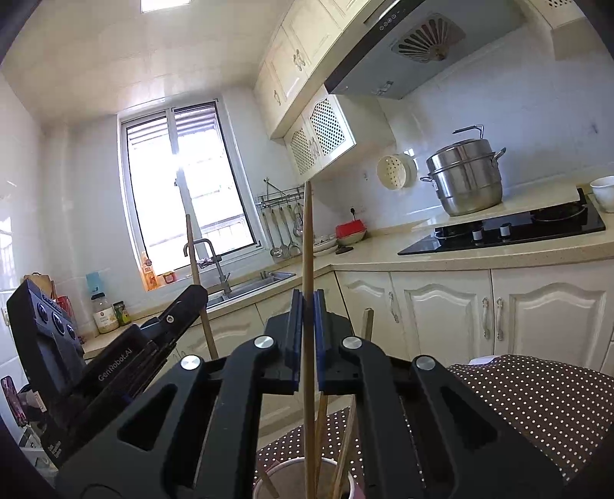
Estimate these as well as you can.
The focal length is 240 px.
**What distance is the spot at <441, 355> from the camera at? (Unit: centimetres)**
Roughly 68.4 centimetres.

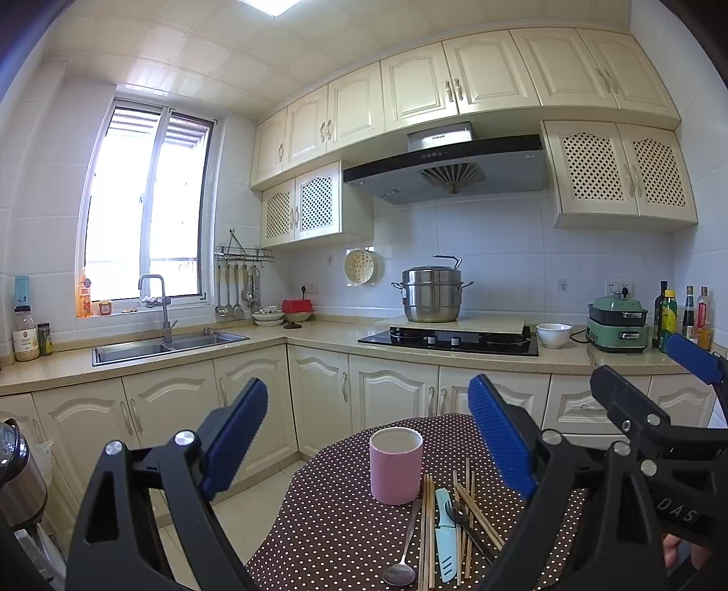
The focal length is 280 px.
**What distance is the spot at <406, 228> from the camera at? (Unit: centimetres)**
Roughly 162.8 centimetres.

